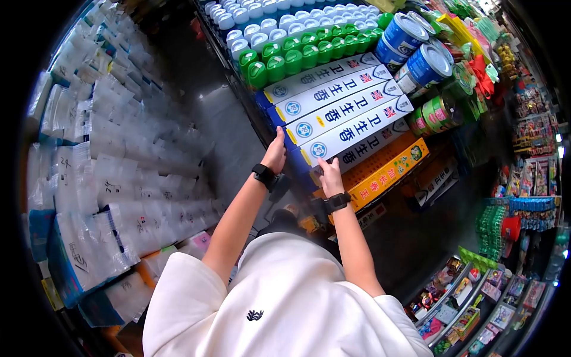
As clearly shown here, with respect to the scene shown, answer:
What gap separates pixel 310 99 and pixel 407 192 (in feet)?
2.147

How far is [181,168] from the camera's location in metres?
0.840

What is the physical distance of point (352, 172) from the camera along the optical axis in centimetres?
61.1

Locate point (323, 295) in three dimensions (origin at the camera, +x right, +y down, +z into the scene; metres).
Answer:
(0.036, 0.170, 0.231)

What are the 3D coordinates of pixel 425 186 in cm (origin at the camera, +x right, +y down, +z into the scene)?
(65.4, 3.0, 78.3)

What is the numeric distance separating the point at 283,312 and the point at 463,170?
4.286 feet

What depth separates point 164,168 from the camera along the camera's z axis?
26.49 inches

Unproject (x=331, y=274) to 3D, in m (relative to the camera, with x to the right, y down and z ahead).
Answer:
(0.076, 0.221, 0.384)

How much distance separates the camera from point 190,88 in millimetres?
1332

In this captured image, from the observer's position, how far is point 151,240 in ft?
1.276

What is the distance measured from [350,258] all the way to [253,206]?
24.6 centimetres

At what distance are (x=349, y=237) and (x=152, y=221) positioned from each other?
1.984ft

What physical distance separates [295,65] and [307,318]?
2.030 feet

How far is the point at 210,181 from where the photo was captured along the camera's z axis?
1.310 metres

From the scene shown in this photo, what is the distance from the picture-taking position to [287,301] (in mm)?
189

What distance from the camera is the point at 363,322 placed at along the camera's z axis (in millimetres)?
176

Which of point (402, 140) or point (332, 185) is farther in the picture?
point (402, 140)

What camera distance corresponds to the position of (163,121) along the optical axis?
89.1cm

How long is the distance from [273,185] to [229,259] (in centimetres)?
19.4
